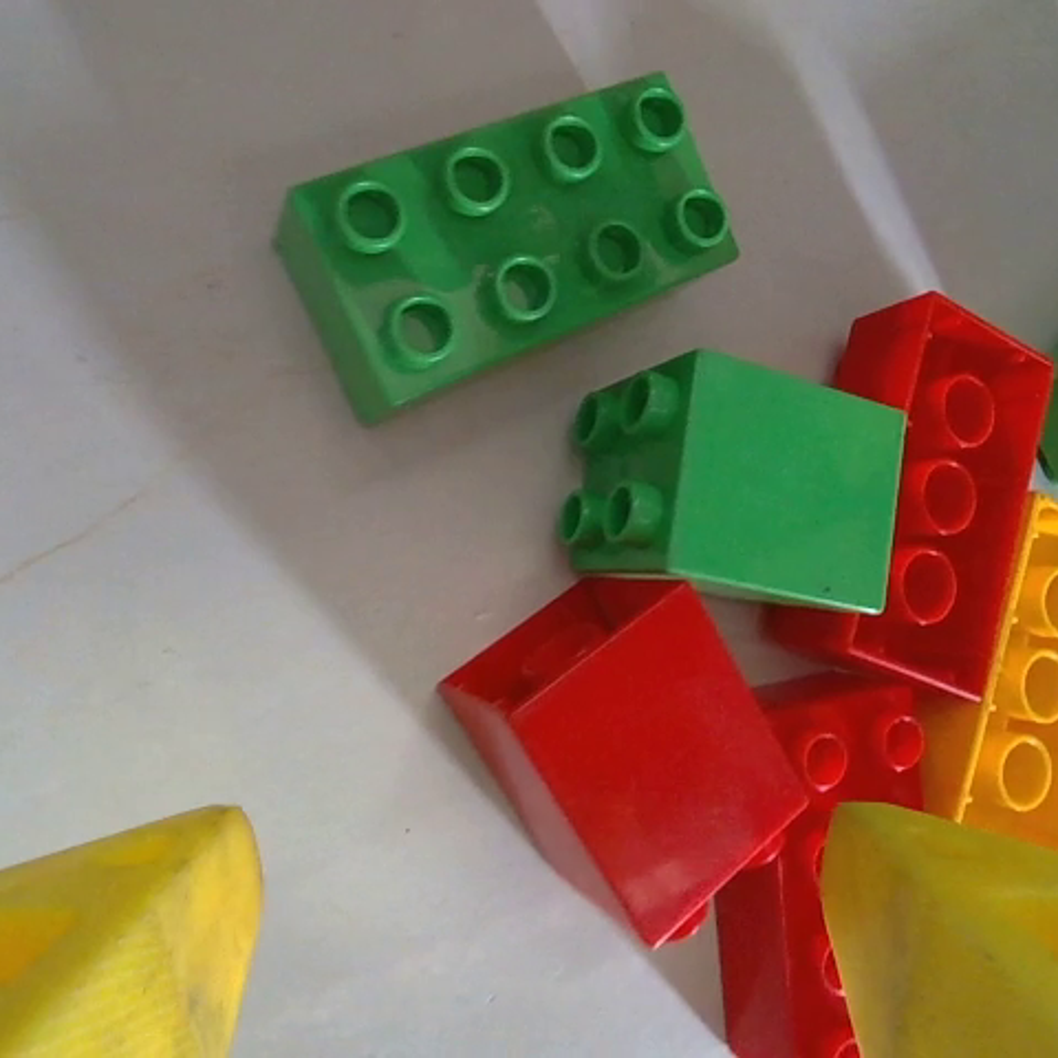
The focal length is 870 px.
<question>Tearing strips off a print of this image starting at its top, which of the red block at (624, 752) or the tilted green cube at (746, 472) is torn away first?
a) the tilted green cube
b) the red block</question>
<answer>a</answer>
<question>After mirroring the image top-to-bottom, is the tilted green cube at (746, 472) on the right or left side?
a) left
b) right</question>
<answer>b</answer>
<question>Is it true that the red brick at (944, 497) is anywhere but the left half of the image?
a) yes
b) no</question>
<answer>a</answer>
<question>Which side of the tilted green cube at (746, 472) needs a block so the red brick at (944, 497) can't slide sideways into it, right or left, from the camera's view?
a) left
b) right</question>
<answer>b</answer>
